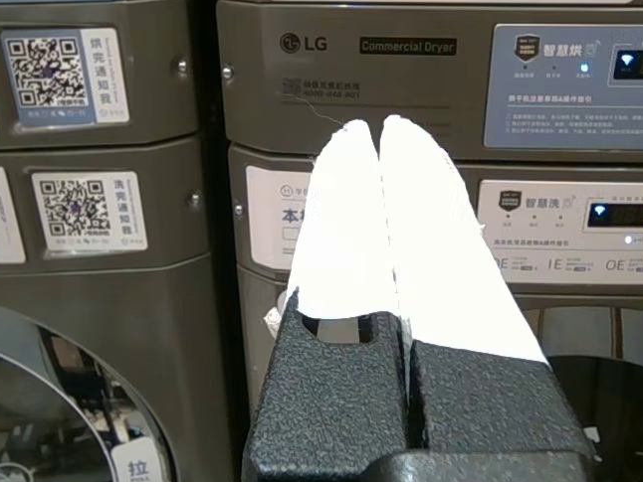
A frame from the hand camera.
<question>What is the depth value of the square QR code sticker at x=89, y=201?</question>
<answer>0.618 metres</answer>
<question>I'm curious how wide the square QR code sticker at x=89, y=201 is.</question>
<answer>0.097 metres</answer>
